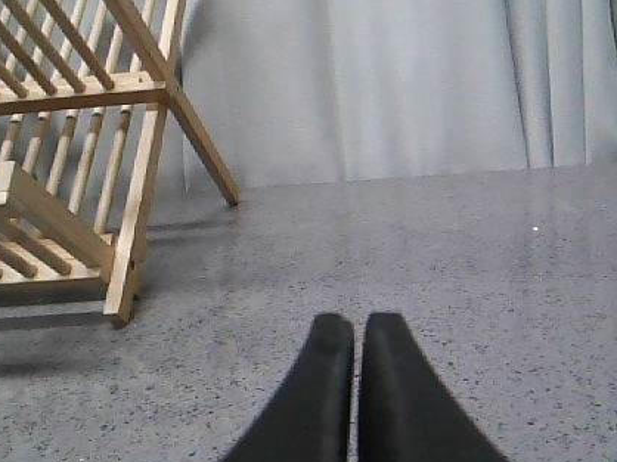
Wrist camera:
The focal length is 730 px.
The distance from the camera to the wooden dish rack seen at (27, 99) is 559 mm.
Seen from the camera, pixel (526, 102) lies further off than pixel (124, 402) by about 351 mm.
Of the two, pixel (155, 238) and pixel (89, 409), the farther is pixel (155, 238).
